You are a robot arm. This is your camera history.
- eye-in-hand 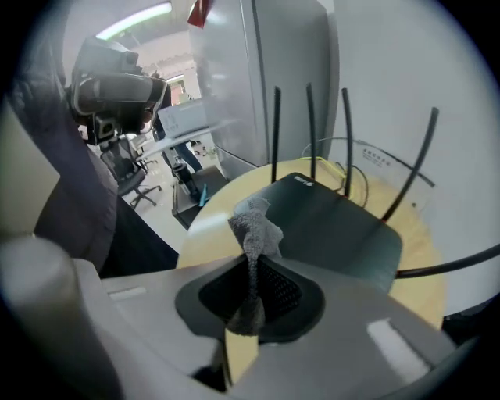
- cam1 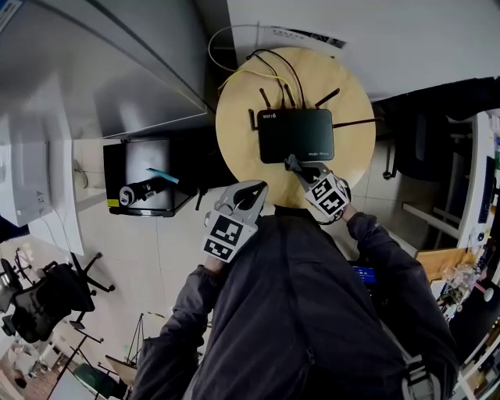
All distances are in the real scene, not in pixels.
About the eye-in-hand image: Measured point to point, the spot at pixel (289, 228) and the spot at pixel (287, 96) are 45.3 centimeters apart.
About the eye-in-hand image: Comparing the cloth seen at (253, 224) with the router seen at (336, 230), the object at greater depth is the router.
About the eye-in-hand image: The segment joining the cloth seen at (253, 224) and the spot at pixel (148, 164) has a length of 431.5 centimeters.
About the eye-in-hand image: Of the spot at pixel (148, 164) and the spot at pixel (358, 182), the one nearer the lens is the spot at pixel (358, 182).
